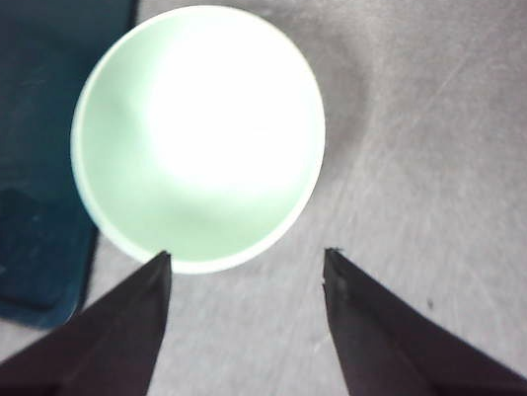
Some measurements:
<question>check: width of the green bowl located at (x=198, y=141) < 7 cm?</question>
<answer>no</answer>
